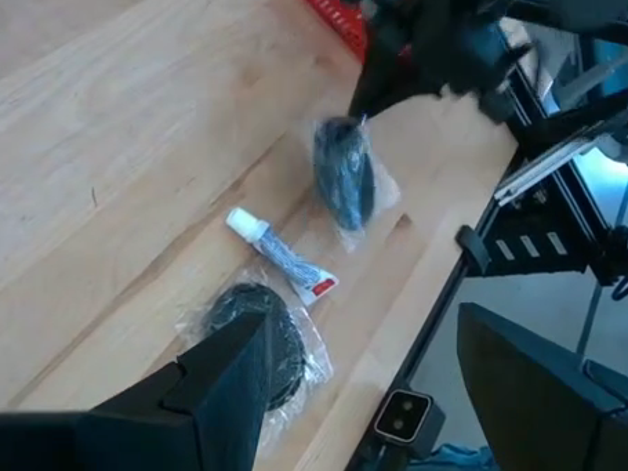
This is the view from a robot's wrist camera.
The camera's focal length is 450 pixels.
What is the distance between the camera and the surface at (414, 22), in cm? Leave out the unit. 30.3
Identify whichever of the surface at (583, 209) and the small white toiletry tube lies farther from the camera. surface at (583, 209)
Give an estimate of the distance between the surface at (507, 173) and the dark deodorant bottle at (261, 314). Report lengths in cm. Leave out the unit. Not in the image.
